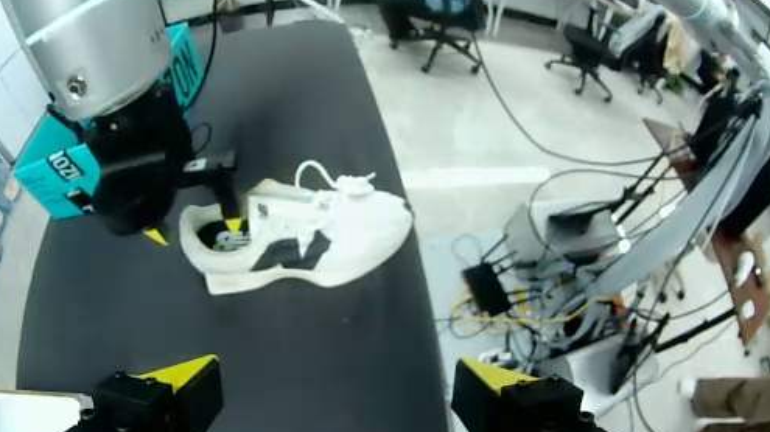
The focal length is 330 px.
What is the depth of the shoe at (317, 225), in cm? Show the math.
Physical size ≈ 25.5 cm
Edges: (201, 271), (393, 196)
Size in the image = √((393 − 201)² + (271 − 196)²) = 206 px
Depth = focal length × physical size / size in the image = 330 × 25.5 / 206 = 40.8 cm
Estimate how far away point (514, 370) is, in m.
0.879
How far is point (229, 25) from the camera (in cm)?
225.6
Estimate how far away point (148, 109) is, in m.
0.196
